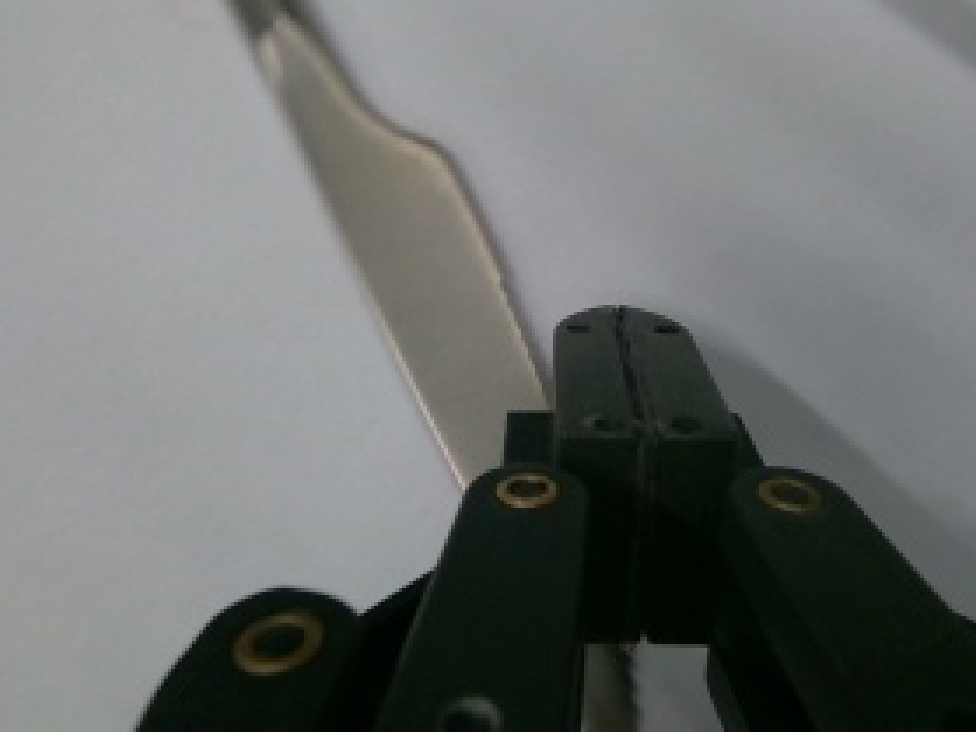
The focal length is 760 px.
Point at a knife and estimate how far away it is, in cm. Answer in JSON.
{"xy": [397, 197], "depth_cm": 12.5}
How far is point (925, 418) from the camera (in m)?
0.102
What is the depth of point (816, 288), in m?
0.110
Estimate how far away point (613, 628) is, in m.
0.077
